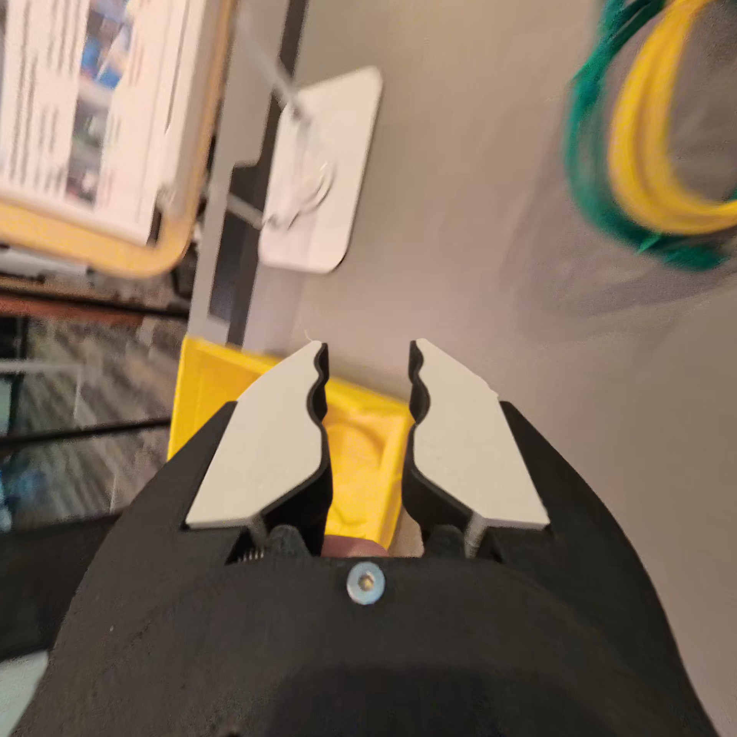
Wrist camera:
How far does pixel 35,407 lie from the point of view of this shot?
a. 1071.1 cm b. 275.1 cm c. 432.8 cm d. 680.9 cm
c
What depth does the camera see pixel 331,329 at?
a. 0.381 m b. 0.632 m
a
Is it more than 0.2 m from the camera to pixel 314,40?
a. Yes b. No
a
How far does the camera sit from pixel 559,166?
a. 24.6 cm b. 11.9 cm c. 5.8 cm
a
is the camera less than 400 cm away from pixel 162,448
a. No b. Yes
b
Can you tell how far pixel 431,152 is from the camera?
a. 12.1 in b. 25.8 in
a
